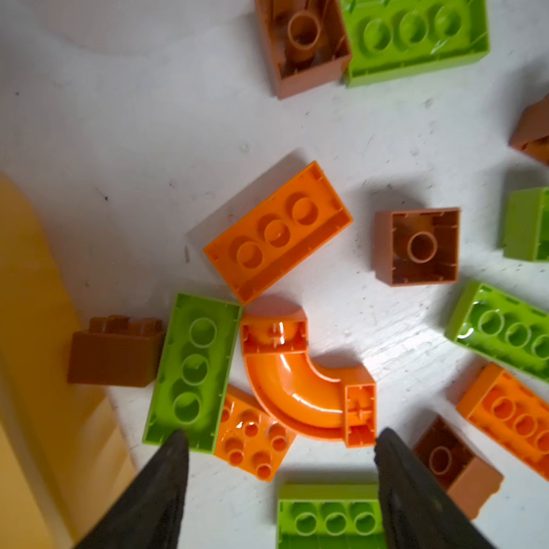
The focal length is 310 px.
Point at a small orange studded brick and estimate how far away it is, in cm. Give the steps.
Location: (252, 439)
Edge pixels: (232, 466), (262, 410)
Apparent size = sqrt((262 - 232)**2 + (466 - 410)**2) = 64 px
Real size ~ 3.1 cm
Depth = focal length * real size / apparent size = 310 * 3.1 / 64 = 15.0 cm
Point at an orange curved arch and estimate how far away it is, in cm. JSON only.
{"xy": [300, 384], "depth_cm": 15.7}
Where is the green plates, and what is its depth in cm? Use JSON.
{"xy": [516, 333], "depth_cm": 16.1}
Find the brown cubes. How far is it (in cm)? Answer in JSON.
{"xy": [416, 247], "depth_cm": 14.5}
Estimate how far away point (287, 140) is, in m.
0.150
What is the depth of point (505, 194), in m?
0.158
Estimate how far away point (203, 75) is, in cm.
14.4
